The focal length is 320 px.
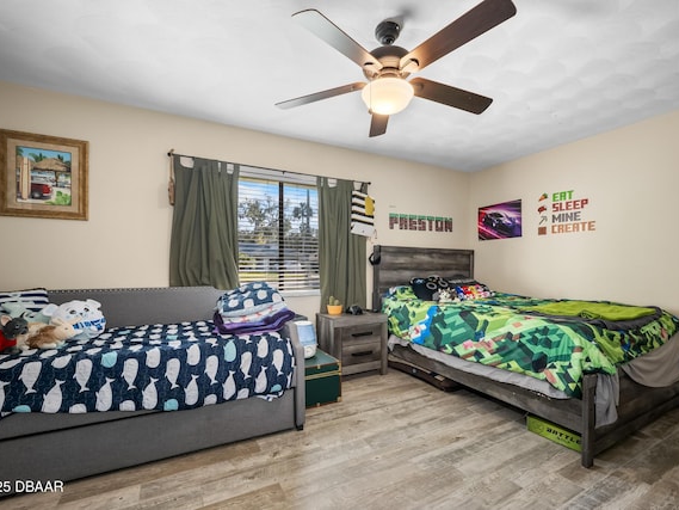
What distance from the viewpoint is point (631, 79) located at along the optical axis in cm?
225

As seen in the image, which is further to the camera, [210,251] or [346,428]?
[210,251]

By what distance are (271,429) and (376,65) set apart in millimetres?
2273

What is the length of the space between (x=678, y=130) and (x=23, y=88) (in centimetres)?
526

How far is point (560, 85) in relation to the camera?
2.35 m

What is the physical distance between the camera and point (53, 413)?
1.67 m

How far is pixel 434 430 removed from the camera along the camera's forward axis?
7.28 feet

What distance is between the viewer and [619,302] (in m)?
3.06

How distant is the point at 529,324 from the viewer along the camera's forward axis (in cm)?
218

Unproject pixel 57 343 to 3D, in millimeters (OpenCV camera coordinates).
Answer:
(-1639, 515, 1942)

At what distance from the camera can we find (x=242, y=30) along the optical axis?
187 cm

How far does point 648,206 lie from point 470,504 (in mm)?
3029

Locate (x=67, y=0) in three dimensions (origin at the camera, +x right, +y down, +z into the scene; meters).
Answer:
(-1.38, -1.29, 1.69)

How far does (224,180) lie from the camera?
3.08 meters

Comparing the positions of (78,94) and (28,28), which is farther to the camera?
(78,94)

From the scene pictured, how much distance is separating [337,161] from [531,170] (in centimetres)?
233

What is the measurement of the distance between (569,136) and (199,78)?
3520mm

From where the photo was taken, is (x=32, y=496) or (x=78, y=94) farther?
(x=78, y=94)

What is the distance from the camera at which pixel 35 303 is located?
226 cm

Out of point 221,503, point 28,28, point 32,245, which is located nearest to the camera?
point 221,503

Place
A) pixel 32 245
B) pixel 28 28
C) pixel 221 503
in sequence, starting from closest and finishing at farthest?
pixel 221 503
pixel 28 28
pixel 32 245

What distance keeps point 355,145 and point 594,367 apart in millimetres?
2919

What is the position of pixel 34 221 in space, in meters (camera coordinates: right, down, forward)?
(-2.30, -0.25, 2.52)
